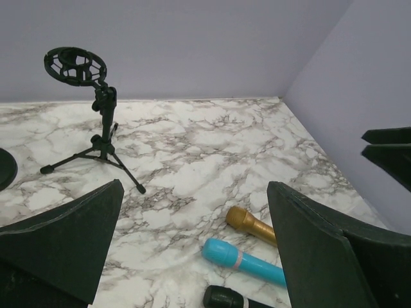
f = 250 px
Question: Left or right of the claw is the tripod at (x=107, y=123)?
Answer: left

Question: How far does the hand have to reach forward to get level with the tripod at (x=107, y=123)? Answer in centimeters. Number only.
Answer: 25.4

